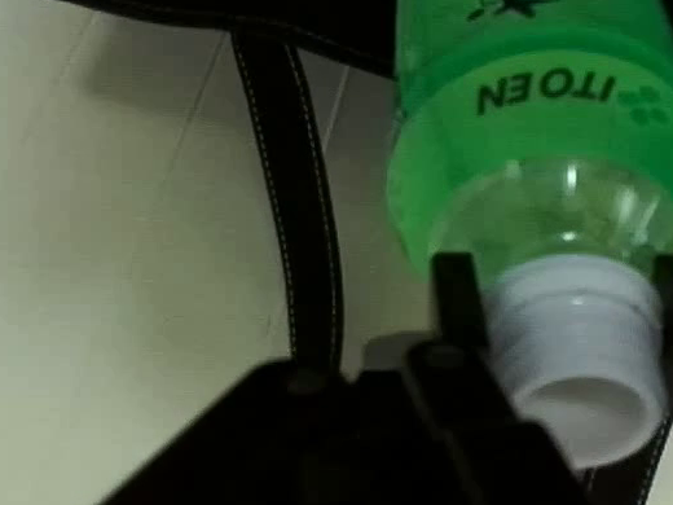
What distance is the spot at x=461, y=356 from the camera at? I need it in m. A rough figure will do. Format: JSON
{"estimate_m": 0.13}
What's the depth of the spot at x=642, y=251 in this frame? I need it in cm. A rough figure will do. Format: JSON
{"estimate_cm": 16}
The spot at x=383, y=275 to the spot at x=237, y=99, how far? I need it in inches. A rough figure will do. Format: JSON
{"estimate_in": 6}
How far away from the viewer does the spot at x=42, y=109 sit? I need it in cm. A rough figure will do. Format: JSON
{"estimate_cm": 58}
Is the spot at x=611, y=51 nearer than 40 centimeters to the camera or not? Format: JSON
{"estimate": true}
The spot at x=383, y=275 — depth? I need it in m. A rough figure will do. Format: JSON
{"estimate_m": 0.53}
